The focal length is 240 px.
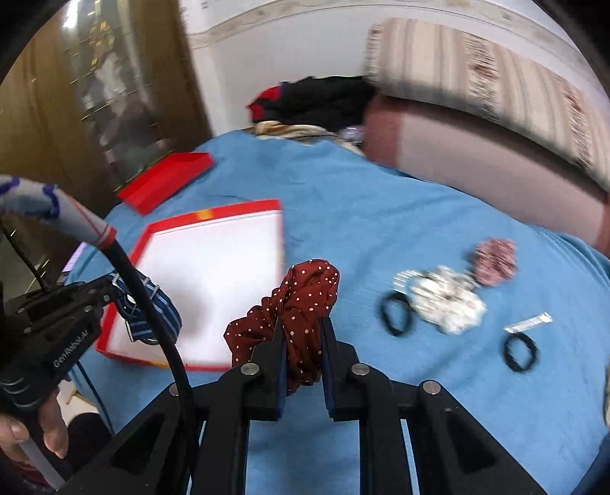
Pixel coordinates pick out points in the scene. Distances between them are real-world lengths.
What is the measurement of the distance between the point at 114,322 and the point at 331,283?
33.8cm

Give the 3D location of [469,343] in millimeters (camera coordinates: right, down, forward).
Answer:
(194, 94, 206)

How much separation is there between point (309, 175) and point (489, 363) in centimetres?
46.0

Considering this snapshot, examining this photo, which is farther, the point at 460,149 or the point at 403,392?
the point at 460,149

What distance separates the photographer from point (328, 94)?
56.2 centimetres

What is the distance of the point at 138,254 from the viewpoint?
1.143 feet

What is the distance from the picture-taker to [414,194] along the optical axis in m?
0.41

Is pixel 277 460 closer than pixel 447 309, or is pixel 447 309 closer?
pixel 277 460

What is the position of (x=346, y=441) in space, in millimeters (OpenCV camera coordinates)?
(43, 168, 167)

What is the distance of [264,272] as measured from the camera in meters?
0.31

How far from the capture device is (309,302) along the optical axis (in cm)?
12.0

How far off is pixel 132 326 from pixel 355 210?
1.173 feet

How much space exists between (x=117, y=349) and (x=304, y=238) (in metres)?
0.33

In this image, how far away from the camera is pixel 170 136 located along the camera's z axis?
867mm

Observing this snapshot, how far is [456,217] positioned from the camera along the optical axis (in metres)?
0.35

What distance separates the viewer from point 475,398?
6.53 inches

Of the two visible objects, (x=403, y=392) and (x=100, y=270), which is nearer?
(x=403, y=392)

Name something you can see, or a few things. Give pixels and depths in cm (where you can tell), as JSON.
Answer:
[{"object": "white scrunchie", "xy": [446, 300], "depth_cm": 23.4}, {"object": "small packet", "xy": [528, 323]}, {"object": "box", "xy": [214, 267], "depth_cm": 32.5}, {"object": "dark red polka-dot scrunchie", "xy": [301, 300], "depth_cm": 12.0}, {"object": "pink scrunchie", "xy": [495, 261], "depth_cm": 24.4}]
